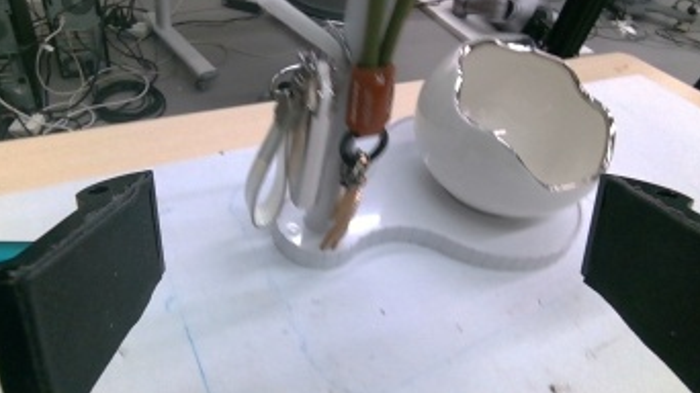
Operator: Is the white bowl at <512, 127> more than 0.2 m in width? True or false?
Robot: false
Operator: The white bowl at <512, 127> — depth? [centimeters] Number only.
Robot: 35.6
